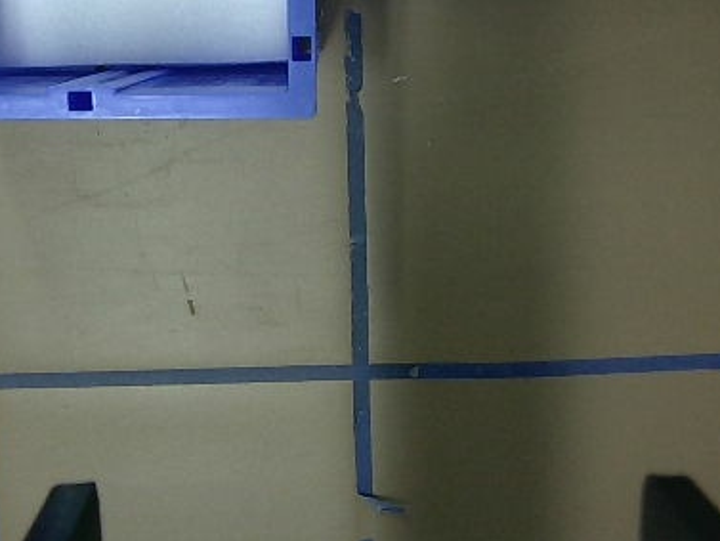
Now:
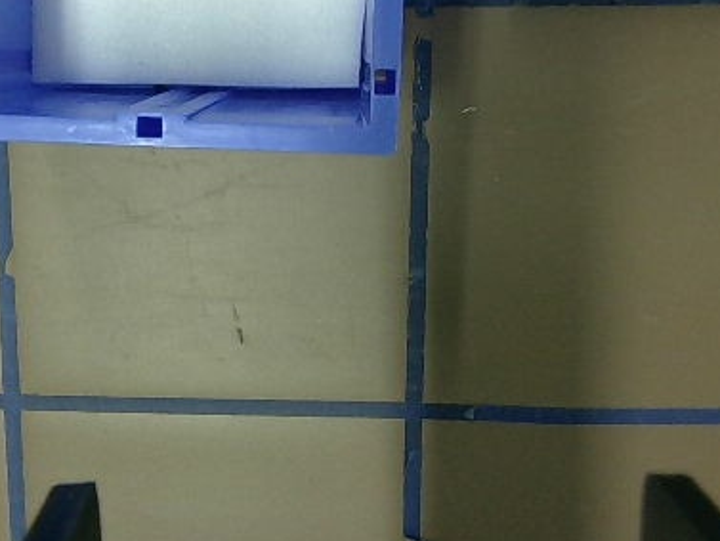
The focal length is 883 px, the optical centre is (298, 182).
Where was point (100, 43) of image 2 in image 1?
[39, 27]
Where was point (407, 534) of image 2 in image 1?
[361, 491]
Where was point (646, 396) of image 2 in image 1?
[582, 347]
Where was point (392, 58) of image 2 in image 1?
[306, 25]
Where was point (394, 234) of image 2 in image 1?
[334, 202]
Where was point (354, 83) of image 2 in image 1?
[284, 56]
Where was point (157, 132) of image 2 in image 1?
[88, 106]
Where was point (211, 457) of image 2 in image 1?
[168, 426]
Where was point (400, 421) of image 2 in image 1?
[348, 382]
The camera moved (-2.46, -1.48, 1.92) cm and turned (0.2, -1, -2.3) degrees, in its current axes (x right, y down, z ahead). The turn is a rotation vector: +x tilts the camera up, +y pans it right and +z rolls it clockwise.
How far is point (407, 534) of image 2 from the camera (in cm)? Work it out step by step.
Same point in image 1: (361, 491)
Lens distortion: small
Without the rotation = (361, 491) rotated by (-0.2, 1, 2.3) degrees = (364, 497)
Parallax in x = 364 - 407 = -43 px
Pixels from centre = 364 - 298 = 66 px
Depth = (focal length × move right - pixels from centre × move ahead) / parallax = (883 × (-2.46) - 66 × 1.92) / (-43) = (-2172.18 - 126.72) / (-43) = -2298.9 / (-43) = 53.5 cm
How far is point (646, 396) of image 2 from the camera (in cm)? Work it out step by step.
Same point in image 1: (582, 347)
Lens distortion: small
Without the rotation = (582, 347) rotated by (-0.2, 1, 2.3) degrees = (592, 363)
Parallax in x = 592 - 646 = -54 px
Pixels from centre = 592 - 298 = 294 px
Depth = (focal length × move right - pixels from centre × move ahead) / parallax = (883 × (-2.46) - 294 × 1.92) / (-54) = (-2172.18 - 564.48) / (-54) = -2736.66 / (-54) = 50.7 cm
